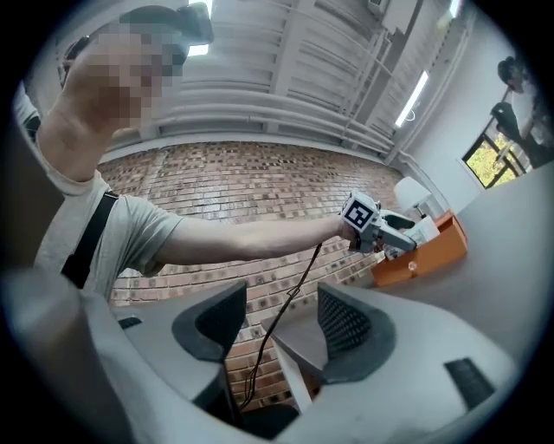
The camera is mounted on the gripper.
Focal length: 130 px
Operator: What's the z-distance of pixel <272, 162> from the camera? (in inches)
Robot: Depth: 51.5in.
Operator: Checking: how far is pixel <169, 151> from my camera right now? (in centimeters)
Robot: 112.4cm from the camera.
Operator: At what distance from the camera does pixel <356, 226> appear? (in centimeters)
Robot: The camera is 28.6cm from pixel <356, 226>.
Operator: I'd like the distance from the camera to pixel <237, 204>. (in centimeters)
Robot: It's roughly 89.0cm from the lens.
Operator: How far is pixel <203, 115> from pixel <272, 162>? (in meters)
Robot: I get 1.063m.
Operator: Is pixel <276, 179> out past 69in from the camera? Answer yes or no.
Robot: no
